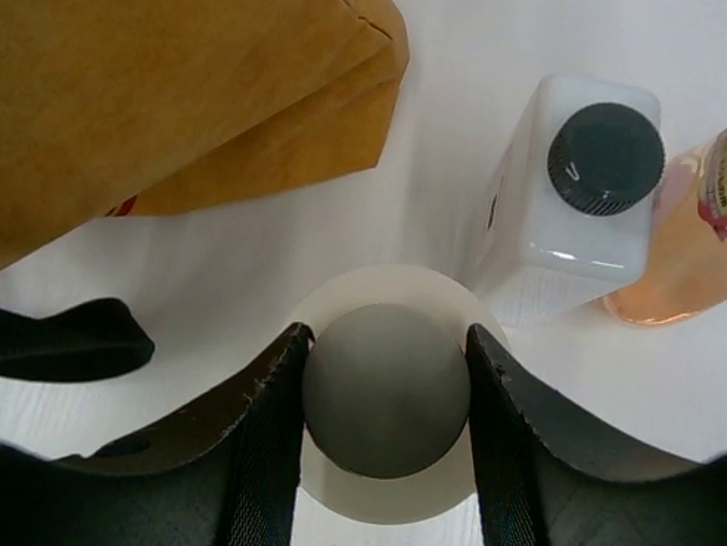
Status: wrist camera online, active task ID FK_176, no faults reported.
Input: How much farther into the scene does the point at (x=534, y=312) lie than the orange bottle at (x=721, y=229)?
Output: It's 0.078 m deeper.
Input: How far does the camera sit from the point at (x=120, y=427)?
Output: Looks like 0.341 m.
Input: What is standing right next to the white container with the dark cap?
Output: A clear bottle with an orange-pink tint is next to it.
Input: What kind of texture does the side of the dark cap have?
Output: The side of the cap has fine vertical ridges.
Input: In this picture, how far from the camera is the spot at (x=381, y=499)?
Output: Roughly 0.150 m from the viewpoint.
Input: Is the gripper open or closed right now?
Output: The gripper is partly open, with its fingers apart on either side of a round grey top.
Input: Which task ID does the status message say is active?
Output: The active task ID is FK_176.
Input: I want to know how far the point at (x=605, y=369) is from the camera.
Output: The point at (x=605, y=369) sits about 0.337 m away.
